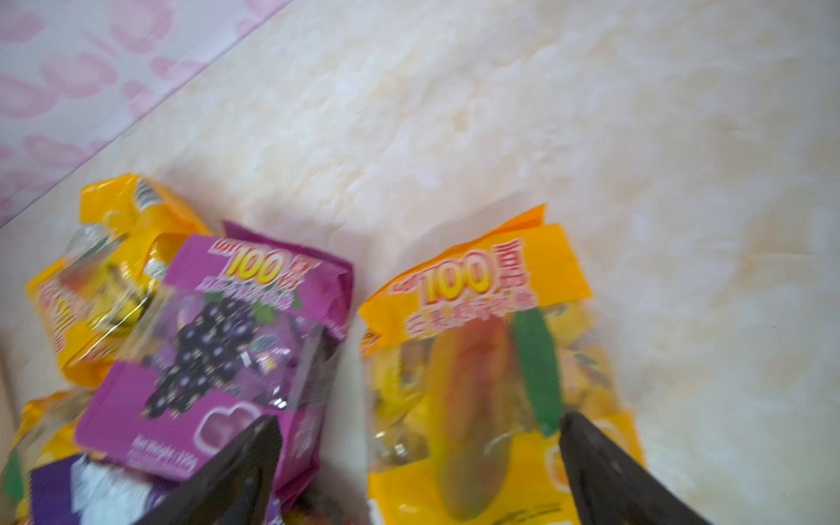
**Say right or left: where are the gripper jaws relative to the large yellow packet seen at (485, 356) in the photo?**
left

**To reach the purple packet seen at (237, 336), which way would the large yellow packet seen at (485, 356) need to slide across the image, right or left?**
left

